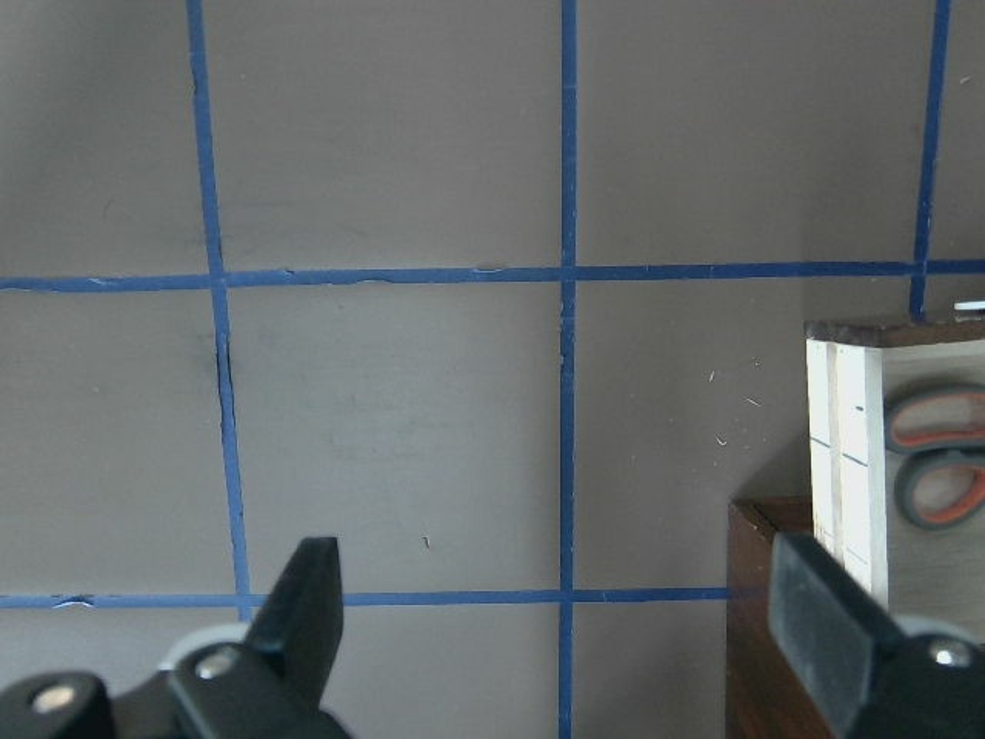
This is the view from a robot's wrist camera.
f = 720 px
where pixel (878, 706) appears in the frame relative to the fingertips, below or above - below
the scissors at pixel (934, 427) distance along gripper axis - 22.4 centimetres
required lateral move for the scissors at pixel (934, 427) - right
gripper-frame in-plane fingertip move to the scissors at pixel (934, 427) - 21.2 centimetres right, 3.9 centimetres down
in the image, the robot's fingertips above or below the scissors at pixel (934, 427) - below
